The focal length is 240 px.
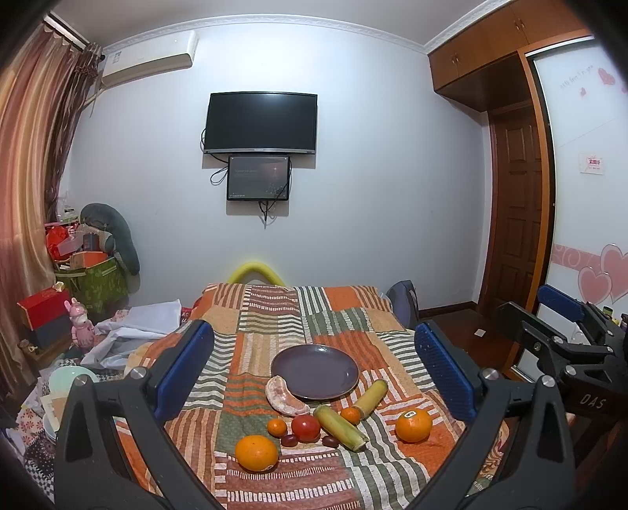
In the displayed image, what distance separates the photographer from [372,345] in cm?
61.8

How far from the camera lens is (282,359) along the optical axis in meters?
0.52

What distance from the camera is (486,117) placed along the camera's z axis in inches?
65.68

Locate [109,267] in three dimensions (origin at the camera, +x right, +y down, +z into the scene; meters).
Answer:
(-1.370, 0.095, 1.173)

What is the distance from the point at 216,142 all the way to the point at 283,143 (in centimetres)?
43.1

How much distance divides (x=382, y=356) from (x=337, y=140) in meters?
1.44

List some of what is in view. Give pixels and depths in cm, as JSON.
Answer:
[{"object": "TV", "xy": [260, 122], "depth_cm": 135.2}, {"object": "striped patchwork bed cover", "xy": [274, 314], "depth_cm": 76.1}, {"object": "wooden door", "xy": [514, 219], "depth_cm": 156.3}, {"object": "empty purple plate", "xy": [314, 372], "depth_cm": 49.6}, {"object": "tomato", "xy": [305, 426], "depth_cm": 31.0}, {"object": "peeled pomelo segment", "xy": [283, 396], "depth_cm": 39.5}]

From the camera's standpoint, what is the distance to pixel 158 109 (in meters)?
1.24

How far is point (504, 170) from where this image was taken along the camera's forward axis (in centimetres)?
160.8

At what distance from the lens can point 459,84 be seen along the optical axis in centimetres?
133.8

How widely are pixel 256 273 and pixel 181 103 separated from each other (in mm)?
1356

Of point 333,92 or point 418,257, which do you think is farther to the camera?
point 418,257

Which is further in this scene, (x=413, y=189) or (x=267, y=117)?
(x=413, y=189)

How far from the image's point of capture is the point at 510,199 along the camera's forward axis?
158.3 centimetres

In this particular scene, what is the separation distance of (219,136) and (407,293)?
1667 mm

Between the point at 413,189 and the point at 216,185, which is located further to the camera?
the point at 413,189

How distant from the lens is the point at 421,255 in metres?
1.86

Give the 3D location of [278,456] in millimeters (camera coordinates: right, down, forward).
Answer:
(-54, 296, 255)
